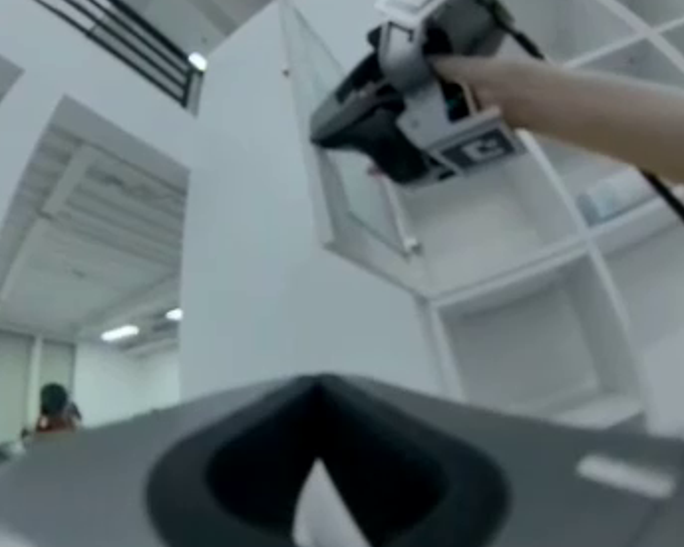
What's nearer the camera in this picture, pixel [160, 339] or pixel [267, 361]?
Pixel [267, 361]
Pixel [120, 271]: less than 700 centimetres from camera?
Yes
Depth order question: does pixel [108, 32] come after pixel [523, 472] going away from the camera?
Yes
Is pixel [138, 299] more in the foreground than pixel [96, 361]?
Yes
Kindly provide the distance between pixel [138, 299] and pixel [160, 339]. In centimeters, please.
130 centimetres
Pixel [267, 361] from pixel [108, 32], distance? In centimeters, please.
236 centimetres
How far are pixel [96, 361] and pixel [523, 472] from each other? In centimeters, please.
704 centimetres
